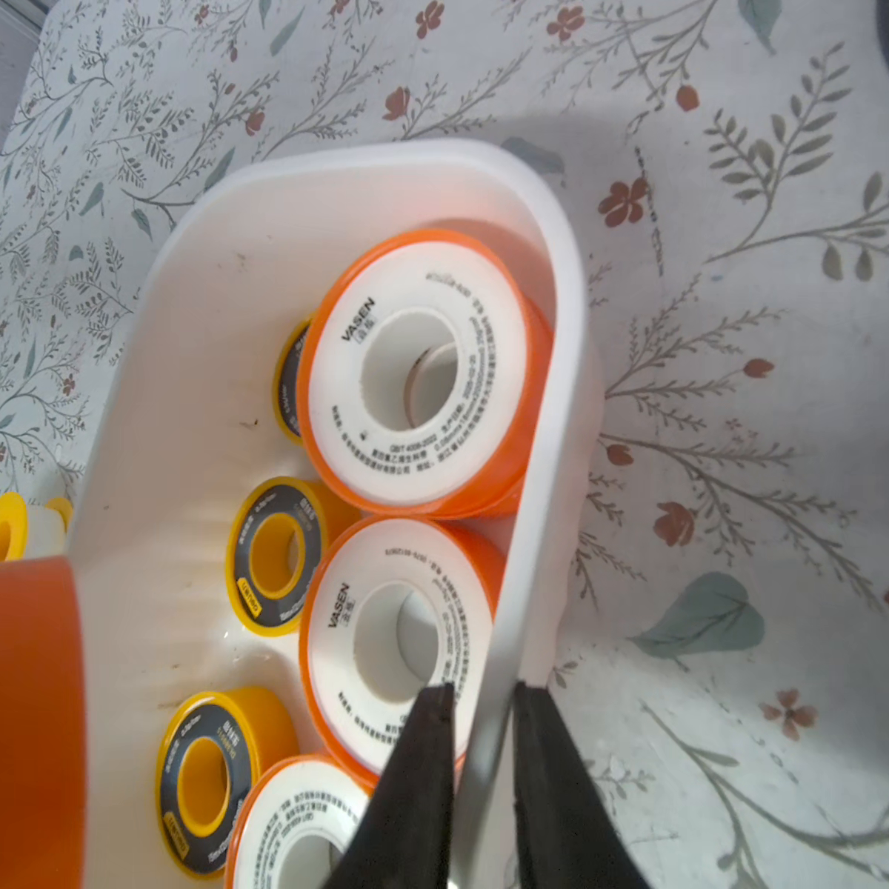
**If the photo is rotated 90 degrees clockwise, which ends up farther left: the orange spool at (416, 436) or the yellow sealing tape spool at (229, 736)?**
the yellow sealing tape spool

**Would pushing the orange spool at (416, 436) to the right, as seen from the camera, move it toward the yellow sealing tape spool at (229, 736)?**
no

**Reading the photo row by row from the top, which of the orange spool at (416, 436) or the yellow sealing tape spool at (229, 736) would you reach first?**
the orange spool

